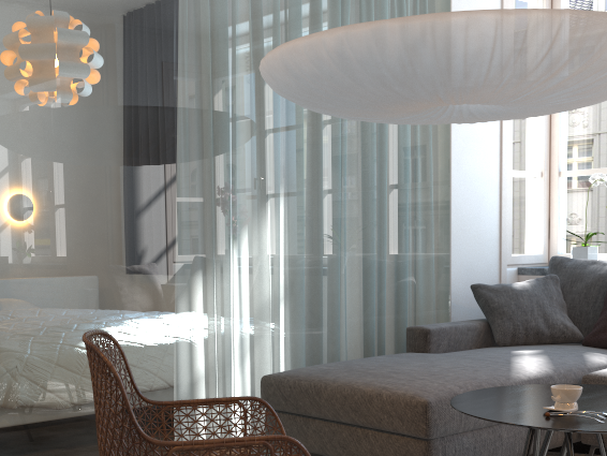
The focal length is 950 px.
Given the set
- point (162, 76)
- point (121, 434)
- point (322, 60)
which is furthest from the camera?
point (162, 76)

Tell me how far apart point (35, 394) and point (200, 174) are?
1.21 meters

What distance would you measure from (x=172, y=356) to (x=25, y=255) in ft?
2.66

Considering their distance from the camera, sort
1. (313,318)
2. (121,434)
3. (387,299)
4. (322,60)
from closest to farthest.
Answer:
(121,434) → (322,60) → (313,318) → (387,299)

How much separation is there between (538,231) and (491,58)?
21720 mm

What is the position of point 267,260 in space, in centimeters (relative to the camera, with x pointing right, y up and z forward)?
(-17, -15, 445)

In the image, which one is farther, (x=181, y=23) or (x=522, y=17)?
(x=181, y=23)

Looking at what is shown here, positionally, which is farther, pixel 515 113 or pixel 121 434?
pixel 515 113

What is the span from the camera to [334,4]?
4773 mm

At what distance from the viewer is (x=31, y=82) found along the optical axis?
12.0 ft

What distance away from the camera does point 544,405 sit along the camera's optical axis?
294cm

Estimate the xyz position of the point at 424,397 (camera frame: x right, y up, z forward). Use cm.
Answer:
(45, -63, 350)

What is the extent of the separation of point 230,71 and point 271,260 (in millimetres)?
876

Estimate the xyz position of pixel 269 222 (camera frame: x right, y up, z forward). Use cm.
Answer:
(-16, 2, 447)

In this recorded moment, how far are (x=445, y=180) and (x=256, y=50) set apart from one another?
145 centimetres

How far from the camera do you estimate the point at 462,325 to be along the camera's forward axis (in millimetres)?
4852

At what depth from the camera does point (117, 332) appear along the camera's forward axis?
3.89 metres

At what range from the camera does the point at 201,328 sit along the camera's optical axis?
4.18 m

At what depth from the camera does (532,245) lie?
41.0 metres

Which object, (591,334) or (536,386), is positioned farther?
(591,334)

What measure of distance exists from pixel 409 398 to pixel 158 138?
1525 mm

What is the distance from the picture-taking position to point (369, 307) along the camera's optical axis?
193 inches

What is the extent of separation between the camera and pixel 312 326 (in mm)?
4639
